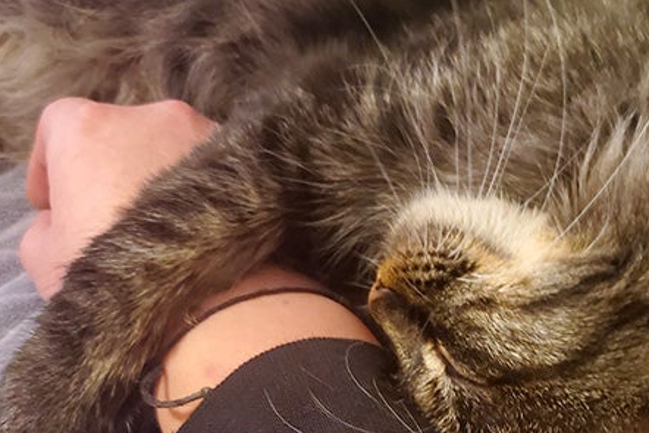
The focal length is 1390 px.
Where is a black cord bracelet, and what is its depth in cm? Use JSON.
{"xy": [198, 320], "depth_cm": 40.8}
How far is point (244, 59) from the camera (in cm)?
51.0
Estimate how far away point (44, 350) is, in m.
0.422
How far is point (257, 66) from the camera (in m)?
0.504
